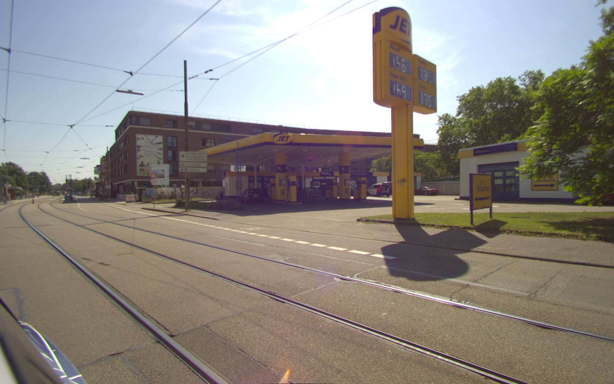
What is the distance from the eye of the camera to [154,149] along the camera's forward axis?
66193mm

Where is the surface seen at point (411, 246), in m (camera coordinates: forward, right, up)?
(8.37, 2.88, -1.41)

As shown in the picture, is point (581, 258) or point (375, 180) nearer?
point (581, 258)

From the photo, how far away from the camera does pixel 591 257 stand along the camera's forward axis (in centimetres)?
652

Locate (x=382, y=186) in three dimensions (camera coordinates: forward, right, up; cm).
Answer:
(4423, 1109, 55)

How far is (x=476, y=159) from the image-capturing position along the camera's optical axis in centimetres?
2759

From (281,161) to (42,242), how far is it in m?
21.2

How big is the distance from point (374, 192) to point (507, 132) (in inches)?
844

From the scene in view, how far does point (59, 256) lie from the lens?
7854 millimetres

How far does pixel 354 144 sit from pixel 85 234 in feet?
64.1

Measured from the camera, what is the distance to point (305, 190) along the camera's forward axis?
4581cm

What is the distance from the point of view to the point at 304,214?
64.5ft

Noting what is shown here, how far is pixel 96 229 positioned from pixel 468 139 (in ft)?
191

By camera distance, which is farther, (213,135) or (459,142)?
(213,135)

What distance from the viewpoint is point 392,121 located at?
13082 mm

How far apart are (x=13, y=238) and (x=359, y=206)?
65.9 feet

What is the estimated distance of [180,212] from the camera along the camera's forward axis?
26.9 metres

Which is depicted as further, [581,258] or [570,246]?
[570,246]

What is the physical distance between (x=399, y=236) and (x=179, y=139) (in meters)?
66.8

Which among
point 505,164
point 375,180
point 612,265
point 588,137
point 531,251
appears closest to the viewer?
point 612,265

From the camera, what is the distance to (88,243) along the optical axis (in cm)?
992

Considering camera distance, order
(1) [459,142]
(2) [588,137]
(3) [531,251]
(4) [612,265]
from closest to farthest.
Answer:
(4) [612,265], (3) [531,251], (2) [588,137], (1) [459,142]

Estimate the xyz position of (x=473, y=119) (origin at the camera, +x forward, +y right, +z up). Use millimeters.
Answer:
(53791, 28810, 11672)
